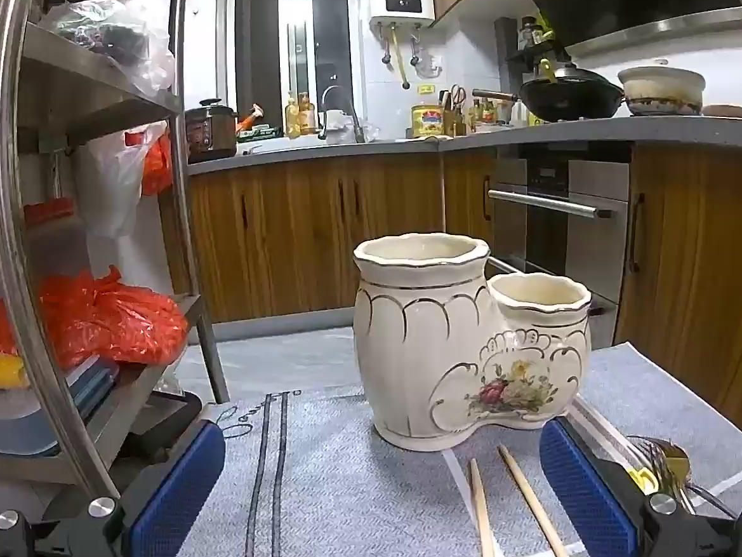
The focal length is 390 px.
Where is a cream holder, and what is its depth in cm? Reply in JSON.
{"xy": [467, 345], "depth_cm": 22.2}
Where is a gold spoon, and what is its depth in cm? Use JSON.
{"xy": [675, 462], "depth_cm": 18.1}
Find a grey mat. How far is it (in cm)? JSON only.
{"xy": [334, 510], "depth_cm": 21.0}
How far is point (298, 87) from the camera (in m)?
1.93
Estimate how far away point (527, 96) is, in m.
1.06
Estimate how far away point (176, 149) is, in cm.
67.3
